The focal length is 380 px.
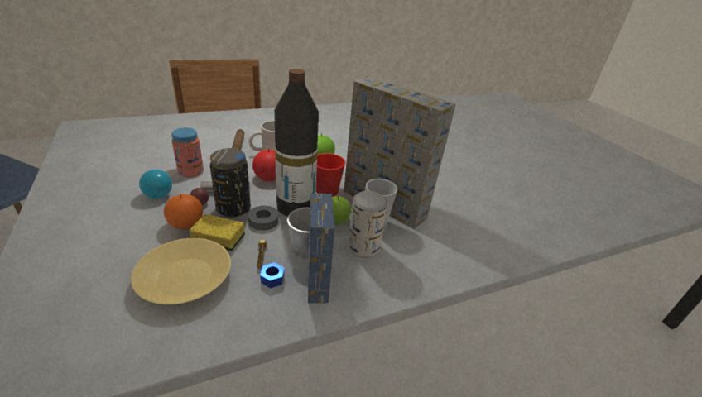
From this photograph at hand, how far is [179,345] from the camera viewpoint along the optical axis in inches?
22.44

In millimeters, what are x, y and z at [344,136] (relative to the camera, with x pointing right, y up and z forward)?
(-20, 197, 1221)

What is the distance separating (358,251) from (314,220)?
7.88 inches

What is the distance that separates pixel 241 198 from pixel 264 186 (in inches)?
5.41

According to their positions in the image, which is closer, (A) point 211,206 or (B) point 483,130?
(A) point 211,206

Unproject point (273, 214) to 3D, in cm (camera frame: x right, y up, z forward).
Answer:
(-16.7, -3.5, 82.2)

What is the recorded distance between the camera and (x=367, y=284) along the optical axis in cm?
70.3

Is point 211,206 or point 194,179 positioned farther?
point 194,179

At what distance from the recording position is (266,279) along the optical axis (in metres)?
0.67

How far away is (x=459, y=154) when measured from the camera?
3.900ft

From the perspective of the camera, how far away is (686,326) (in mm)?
1837

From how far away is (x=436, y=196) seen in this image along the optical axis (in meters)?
0.97

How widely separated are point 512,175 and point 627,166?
0.44m

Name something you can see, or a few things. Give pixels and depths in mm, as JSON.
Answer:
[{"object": "cup", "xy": [329, 176], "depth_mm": 884}, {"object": "ball", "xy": [200, 195], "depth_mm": 832}, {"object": "box", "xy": [320, 247], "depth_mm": 586}, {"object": "nut", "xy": [271, 270], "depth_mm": 699}]

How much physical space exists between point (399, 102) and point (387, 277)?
339 mm

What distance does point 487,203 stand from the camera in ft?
3.18

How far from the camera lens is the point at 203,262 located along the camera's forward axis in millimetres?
708

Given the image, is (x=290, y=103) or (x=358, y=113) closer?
(x=290, y=103)
